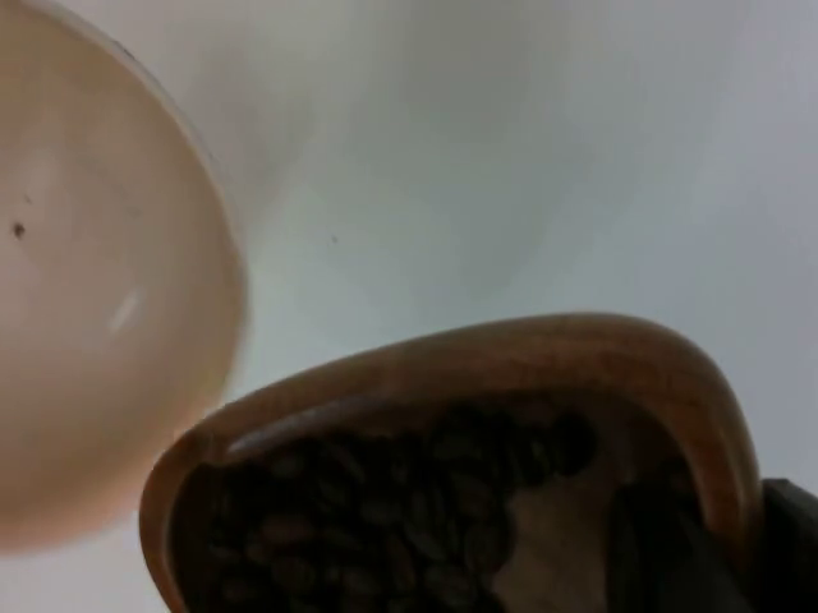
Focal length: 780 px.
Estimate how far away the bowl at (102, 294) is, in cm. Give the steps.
Physical size ≈ 19.7 cm
Opposite edges: (123, 52), (123, 512)
Size in pixels = 512 − 52 = 460 px
Depth = focal length × physical size / size in pixels = 780 × 19.7 / 460 = 33.4 cm
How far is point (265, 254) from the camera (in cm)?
33.8
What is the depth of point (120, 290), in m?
0.334
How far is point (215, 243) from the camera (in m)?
0.336
